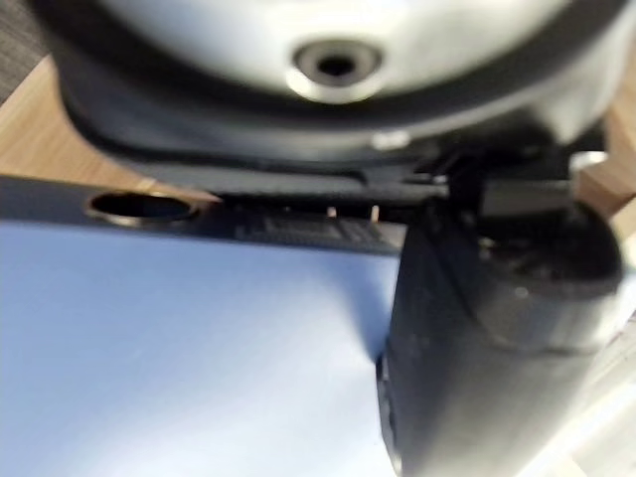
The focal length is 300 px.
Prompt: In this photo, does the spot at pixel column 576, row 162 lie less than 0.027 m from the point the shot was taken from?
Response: nope

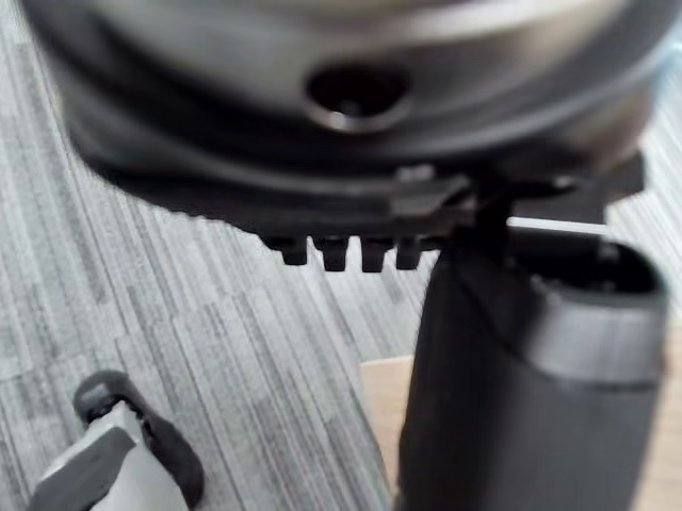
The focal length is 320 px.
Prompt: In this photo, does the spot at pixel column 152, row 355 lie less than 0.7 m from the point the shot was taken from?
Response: yep

